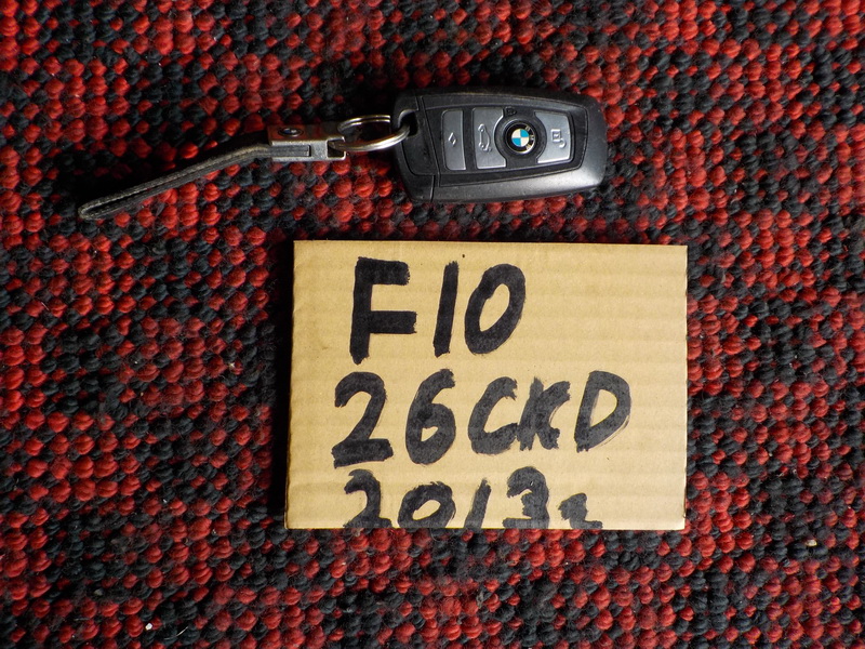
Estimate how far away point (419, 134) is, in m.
0.26
